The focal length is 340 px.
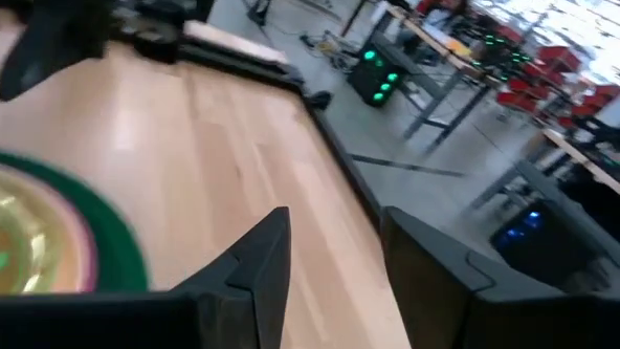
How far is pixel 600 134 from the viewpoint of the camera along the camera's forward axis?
2.774m

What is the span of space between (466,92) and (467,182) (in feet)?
4.184

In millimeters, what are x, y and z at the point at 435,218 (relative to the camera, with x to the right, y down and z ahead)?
(976, 343, 2700)

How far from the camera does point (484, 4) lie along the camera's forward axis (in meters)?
4.029

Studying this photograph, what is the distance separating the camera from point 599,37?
143.76 inches

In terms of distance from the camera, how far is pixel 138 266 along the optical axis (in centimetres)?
25.5

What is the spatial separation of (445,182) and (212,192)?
3262 mm

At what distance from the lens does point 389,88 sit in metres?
3.825

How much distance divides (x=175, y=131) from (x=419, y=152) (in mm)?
3393

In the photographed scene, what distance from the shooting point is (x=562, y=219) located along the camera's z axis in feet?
8.291

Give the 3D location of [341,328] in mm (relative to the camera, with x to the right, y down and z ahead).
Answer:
(32, 155, 345)

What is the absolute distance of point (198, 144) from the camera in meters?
0.437

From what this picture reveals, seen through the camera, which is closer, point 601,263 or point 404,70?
point 601,263

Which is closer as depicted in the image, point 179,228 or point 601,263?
point 179,228

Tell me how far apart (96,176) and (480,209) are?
3.469 m

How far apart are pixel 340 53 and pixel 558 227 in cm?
297.2

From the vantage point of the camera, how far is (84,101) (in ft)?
1.269

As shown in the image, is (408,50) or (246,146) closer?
(246,146)

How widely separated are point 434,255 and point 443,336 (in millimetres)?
16

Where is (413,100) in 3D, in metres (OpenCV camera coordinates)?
(1.240, -0.897, 4.143)

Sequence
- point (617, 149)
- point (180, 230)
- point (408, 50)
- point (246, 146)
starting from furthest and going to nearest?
point (408, 50) → point (617, 149) → point (246, 146) → point (180, 230)

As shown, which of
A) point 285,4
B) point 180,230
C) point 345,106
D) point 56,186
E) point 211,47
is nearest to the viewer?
point 56,186

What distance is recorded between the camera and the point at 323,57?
4259mm
